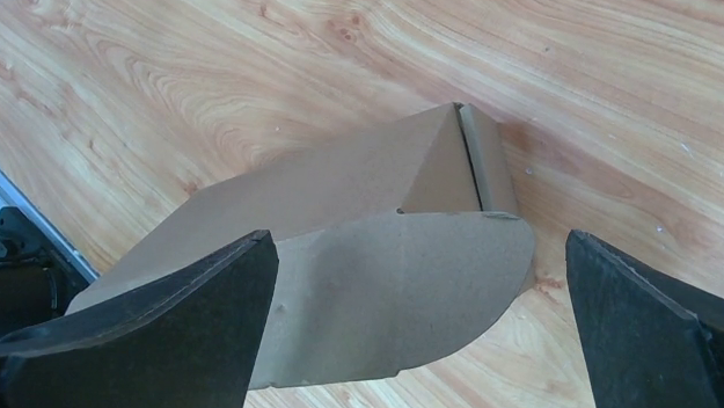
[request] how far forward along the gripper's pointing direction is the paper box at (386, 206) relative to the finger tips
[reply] About 0.5 inches.
